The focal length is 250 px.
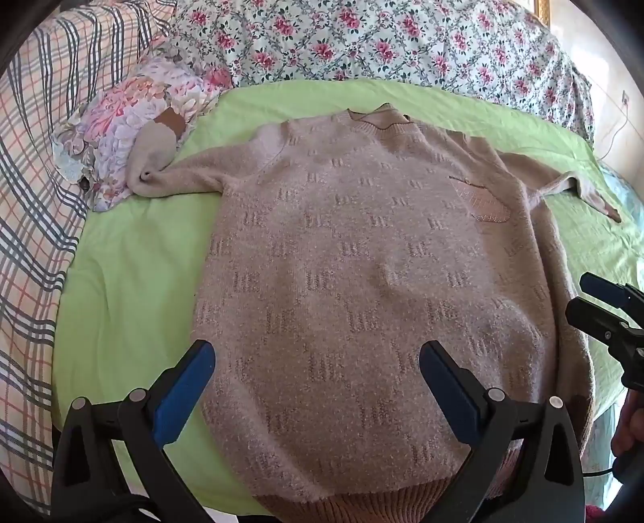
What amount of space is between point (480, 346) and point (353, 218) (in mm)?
175

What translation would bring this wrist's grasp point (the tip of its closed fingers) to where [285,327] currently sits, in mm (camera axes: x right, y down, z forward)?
(-25, 9, 55)

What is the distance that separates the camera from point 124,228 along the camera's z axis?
0.267 metres

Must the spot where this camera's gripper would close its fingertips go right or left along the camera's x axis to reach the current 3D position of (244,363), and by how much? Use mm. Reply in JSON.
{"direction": "left", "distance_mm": 53}

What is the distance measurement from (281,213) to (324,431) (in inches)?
8.28

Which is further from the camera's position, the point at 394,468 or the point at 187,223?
the point at 187,223

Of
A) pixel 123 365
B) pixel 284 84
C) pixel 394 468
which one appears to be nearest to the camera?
pixel 394 468

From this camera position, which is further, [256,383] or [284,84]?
[284,84]

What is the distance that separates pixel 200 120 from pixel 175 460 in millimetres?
594

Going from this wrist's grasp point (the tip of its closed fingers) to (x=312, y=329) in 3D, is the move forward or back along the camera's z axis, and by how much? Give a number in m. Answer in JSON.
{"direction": "forward", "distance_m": 0.052}

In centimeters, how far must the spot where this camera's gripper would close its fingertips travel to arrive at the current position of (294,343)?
5.3

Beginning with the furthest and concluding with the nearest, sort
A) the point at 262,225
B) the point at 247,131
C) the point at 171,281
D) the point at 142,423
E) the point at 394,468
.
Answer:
the point at 247,131 → the point at 262,225 → the point at 171,281 → the point at 394,468 → the point at 142,423

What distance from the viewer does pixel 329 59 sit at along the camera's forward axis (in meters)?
0.417

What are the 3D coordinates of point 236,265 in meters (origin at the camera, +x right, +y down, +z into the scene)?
(-0.075, -0.004, 0.221)

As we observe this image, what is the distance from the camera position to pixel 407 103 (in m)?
0.412

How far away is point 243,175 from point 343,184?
136mm

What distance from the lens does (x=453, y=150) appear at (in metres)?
0.330

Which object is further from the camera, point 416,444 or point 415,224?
point 415,224

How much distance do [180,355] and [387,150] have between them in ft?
1.163

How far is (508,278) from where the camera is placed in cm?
19.7

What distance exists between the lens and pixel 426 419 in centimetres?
13.6

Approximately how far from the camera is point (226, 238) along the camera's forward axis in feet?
0.794

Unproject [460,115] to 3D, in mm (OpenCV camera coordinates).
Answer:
(313, -338, 400)

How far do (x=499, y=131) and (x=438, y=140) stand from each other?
21.0cm

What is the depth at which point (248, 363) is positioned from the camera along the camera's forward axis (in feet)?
0.548

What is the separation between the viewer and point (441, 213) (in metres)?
0.252

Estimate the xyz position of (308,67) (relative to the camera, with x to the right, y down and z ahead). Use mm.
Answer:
(-23, -470, 436)
